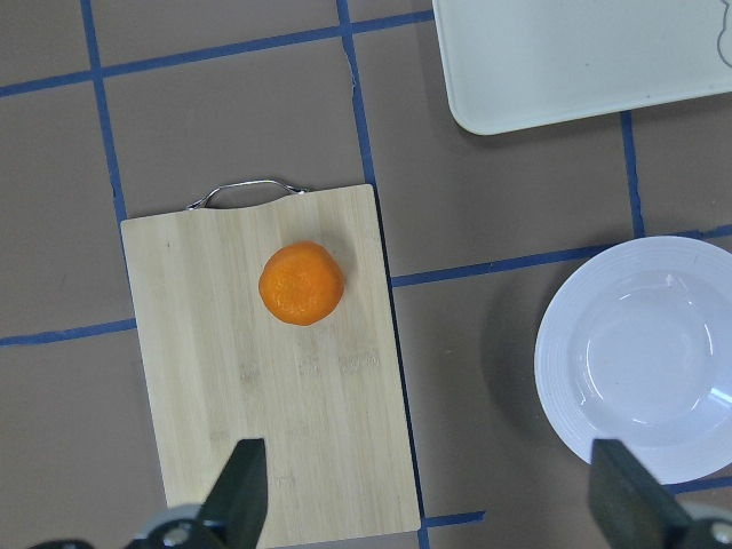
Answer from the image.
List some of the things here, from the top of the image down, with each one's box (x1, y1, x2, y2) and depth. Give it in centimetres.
- white plastic tray: [433, 0, 732, 135], 48.9 cm
- wooden cutting board: [122, 185, 420, 548], 50.6 cm
- white plate: [535, 237, 732, 484], 50.1 cm
- orange fruit: [258, 241, 344, 326], 43.3 cm

